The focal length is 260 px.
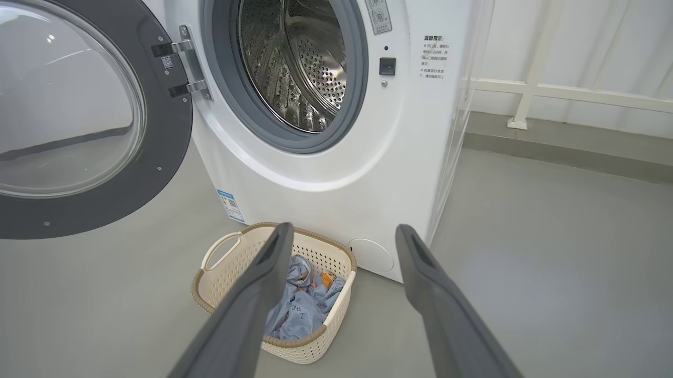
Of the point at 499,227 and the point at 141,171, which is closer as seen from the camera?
the point at 141,171

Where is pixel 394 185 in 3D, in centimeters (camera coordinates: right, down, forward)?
(9.7, -0.5, 41.6)

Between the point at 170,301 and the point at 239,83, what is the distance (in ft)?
1.67

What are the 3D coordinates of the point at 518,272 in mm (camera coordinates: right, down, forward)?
(414, 189, 572)

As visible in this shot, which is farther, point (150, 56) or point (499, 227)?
point (499, 227)

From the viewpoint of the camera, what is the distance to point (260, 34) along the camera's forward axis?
21.22 inches

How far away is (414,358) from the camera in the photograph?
45.2cm

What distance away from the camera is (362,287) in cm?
57.4

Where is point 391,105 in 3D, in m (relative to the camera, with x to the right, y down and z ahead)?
(0.080, -0.115, 0.360)

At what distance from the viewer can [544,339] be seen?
1.490ft

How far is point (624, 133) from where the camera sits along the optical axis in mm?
916

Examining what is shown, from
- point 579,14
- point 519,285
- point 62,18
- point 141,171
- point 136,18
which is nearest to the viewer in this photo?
point 62,18

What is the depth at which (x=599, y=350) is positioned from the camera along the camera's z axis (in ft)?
1.40

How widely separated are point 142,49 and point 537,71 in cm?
110.6

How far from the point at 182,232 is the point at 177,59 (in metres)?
0.50

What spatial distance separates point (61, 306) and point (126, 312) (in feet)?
0.63

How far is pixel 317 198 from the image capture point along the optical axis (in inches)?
20.69

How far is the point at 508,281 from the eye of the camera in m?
0.56

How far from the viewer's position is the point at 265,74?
0.57m

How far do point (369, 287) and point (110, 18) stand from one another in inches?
26.15

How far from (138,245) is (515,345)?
0.94 meters

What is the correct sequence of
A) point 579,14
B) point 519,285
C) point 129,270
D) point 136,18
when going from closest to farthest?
point 136,18 → point 519,285 → point 129,270 → point 579,14

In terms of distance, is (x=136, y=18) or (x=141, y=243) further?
(x=141, y=243)
